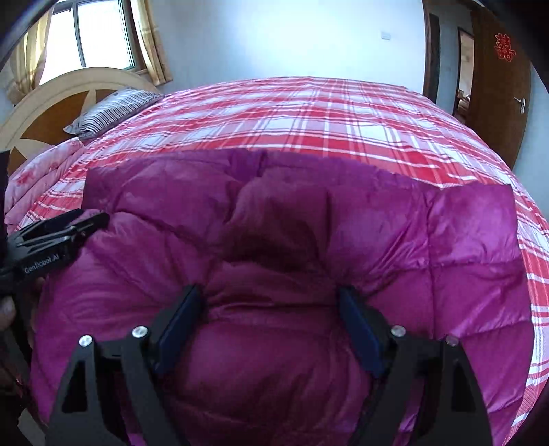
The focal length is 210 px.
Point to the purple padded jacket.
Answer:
[274,223]

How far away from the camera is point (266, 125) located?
14.17 inches

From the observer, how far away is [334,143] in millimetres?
288

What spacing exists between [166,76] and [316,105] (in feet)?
5.343

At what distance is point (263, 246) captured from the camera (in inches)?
5.19

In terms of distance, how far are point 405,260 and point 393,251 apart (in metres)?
0.012

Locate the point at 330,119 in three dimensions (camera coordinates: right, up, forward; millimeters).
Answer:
(124, 229, 361)

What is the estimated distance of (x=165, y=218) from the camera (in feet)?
0.478

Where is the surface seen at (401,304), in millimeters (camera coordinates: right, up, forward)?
(83, -44, 107)

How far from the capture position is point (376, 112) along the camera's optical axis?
15.86 inches

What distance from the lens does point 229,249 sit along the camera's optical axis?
136 millimetres

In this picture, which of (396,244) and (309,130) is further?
(309,130)

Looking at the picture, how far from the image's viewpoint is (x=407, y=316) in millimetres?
100

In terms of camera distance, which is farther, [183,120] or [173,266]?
[183,120]

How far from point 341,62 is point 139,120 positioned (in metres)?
1.804

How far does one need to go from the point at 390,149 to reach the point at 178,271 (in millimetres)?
329

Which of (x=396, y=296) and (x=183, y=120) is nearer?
(x=396, y=296)

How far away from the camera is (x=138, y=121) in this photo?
679mm
